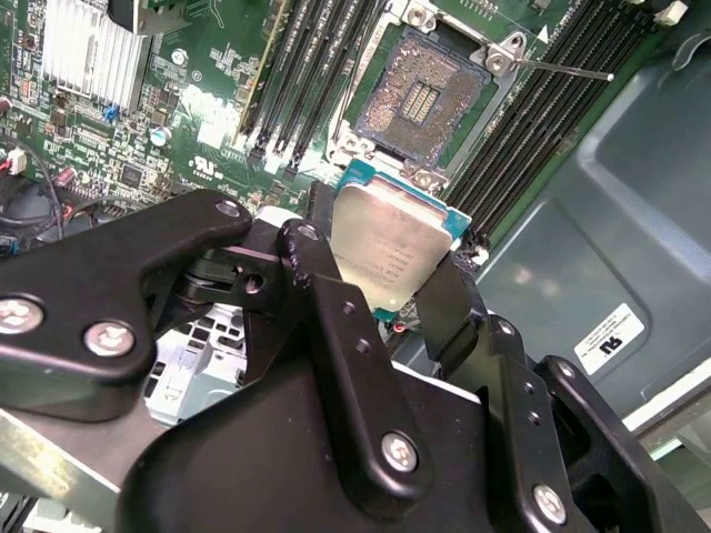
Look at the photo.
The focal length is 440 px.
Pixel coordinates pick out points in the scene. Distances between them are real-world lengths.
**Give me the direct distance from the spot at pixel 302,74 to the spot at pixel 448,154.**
9.0 centimeters.

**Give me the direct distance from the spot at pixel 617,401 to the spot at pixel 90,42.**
27.9 centimeters.

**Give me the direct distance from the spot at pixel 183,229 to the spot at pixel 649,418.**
15.6 centimeters.

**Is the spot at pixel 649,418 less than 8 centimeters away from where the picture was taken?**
No.

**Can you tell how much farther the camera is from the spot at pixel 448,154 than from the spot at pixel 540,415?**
16.1 centimeters.

